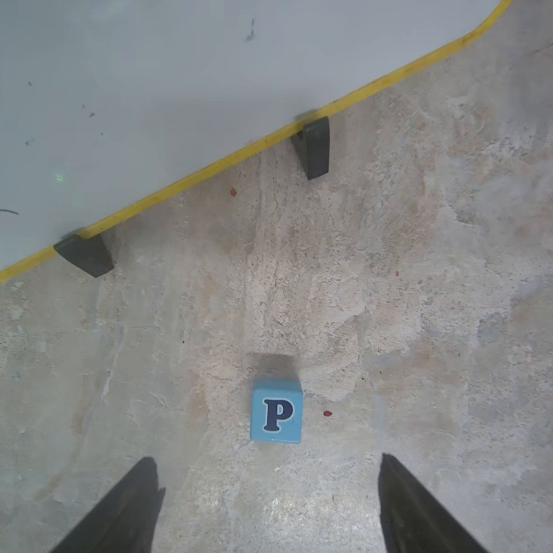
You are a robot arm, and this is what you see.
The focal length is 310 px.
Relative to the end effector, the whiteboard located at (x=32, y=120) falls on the left.
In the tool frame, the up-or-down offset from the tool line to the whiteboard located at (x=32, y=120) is 89mm up.
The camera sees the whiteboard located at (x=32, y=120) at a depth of 116mm.
